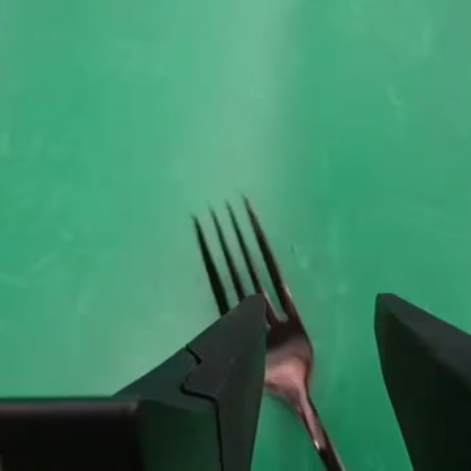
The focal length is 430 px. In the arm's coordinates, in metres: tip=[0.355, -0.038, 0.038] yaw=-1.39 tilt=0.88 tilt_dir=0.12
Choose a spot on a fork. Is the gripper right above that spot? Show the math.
Fork: pixel (278, 326)
Going straight down, the gripper lands at: (303, 356)
Gap right in the image ≈ -0.009 m
Gap up in the image ≈ 0.010 m
Image right, in the arm's axes = (cos(yaw), sin(yaw)) = (cos(-1.39), sin(-1.39)) = (0.180, -0.984)
Image up, in the arm's axes = (-sin(yaw), cos(yaw)) = (0.984, 0.180)
Move = gap right · image right + gap up · image up = -0.009 · (0.180, -0.984) + 0.010 · (0.984, 0.180) = (0.008, 0.011) m
Goal = tip + move = (0.355, -0.038) + (0.008, 0.011) = (0.363, -0.027) m
Length of the move = √(0.008² + 0.011²) = 0.014 m
Lined up (within 0.02 m)? 0.014 < 0.02, so yes
